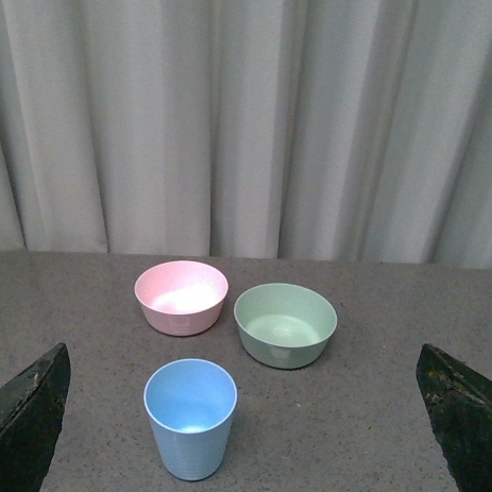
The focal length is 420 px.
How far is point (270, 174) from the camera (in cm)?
62.7
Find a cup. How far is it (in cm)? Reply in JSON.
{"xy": [191, 393], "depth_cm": 40.0}
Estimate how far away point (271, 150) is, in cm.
60.7
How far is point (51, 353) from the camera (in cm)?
9.2
